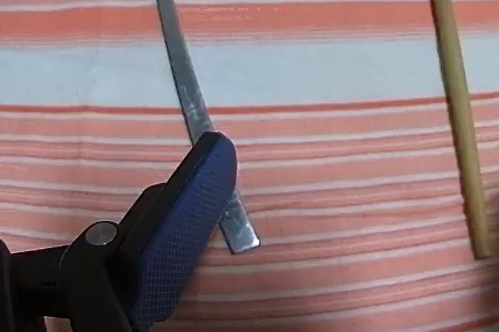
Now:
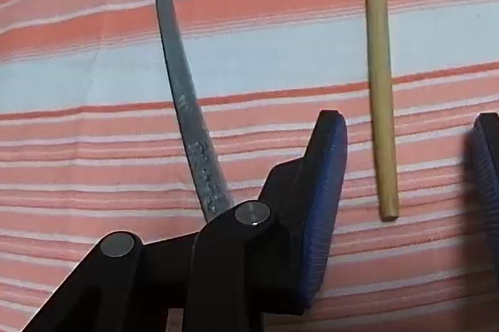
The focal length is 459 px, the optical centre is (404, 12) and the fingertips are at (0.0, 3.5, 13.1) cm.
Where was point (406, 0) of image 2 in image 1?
[396, 29]
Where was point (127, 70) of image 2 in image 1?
[130, 71]
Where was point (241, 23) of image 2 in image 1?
[243, 36]
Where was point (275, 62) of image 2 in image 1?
[279, 77]
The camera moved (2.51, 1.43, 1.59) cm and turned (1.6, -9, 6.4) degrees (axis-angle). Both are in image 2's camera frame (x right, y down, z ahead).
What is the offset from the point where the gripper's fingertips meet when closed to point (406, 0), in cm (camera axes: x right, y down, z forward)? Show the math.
In image 1: (396, 29)
Lens distortion: small
With the camera's turn undone = (396, 29) rotated by (-1.6, 9, -6.4) degrees = (471, 39)
Shift in x = 471 - 406 = 65 px
Pixels from centre = 471 - 404 = 67 px
Depth = (focal length · move right - pixels from centre · move ahead) / shift = (459 · 2.51 - 67 · 1.59) / 65 = (1152.09 - 106.53) / 65 = 1045.56 / 65 = 16.1 cm
Right of the camera = (x - centre x) · depth / focal length = (406 - 404) · 16.1 / 459 = 0.1 cm
Down from the camera = (y - centre y) · depth / focal length = (0 - 12) · 16.1 / 459 = -0.4 cm
Offset = (right, down, depth) - fingertips = (0.1, -0.4, 16.1) - (0.0, 3.5, 13.1) = (0.1, -3.9, 3.0) cm
Between the fingers? no
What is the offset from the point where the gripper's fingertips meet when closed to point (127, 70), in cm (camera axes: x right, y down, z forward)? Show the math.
In image 1: (130, 71)
Lens distortion: large, but it has little effect on this depth
With the camera's turn undone = (130, 71) rotated by (-1.6, 9, -6.4) degrees = (227, 103)
Shift in x = 227 - 127 = 100 px
Pixels from centre = 227 - 404 = -177 px
Depth = (focal length · move right - pixels from centre · move ahead) / shift = (459 · 2.51 - (-177) · 1.59) / 100 = (1152.09 - (-281.43)) / 100 = 1433.52 / 100 = 14.3 cm
Right of the camera ≈ -10.0 cm
Down from the camera ≈ 2.1 cm
Offset = (right, down, depth) - fingertips = (-10.0, 2.1, 14.3) - (0.0, 3.5, 13.1) = (-10.0, -1.4, 1.2) cm
Between the fingers? no
